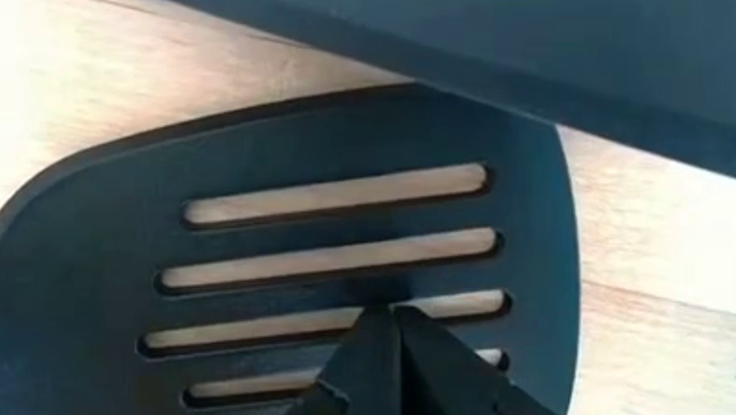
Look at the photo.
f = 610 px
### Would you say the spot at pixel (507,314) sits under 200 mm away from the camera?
Yep.

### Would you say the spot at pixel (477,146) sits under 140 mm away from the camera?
Yep.

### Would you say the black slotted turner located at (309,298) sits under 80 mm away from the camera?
Nope.

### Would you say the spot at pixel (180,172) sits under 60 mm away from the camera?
Nope.

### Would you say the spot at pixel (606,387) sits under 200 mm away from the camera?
Yep.

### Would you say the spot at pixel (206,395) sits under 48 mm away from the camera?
Nope.

